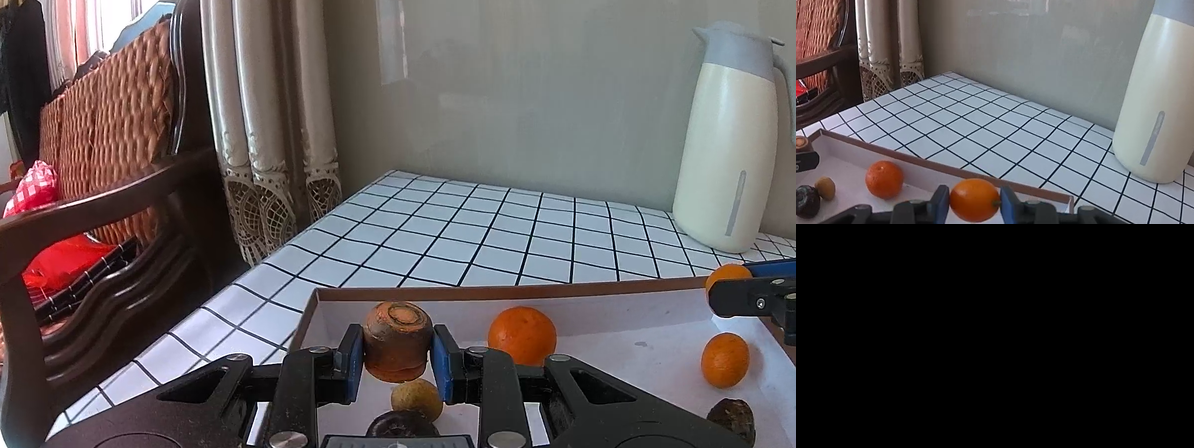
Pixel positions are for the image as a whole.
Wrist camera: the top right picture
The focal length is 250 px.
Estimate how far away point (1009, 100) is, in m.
0.496
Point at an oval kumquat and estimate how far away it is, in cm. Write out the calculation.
Position in the image: (975, 200)
Endpoints: (975, 178), (975, 223)
Apparent size = 223 - 178 = 45 px
True size ≈ 2.5 cm
Distance = focal length * true size / apparent size = 250 * 2.5 / 45 = 13.9 cm
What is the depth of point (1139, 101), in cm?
27.1
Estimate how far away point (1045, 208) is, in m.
0.091
